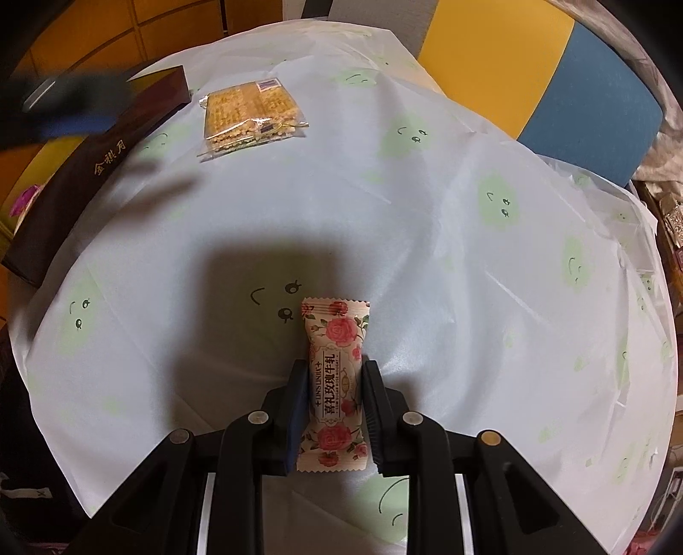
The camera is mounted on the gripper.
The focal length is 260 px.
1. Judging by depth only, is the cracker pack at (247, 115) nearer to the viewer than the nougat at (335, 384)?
no
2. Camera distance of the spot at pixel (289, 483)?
10.0 cm
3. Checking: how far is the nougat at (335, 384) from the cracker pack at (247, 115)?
19.7 cm
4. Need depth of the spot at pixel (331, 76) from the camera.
22.6 cm
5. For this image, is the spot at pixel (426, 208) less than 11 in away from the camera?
yes
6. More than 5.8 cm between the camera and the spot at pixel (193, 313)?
yes
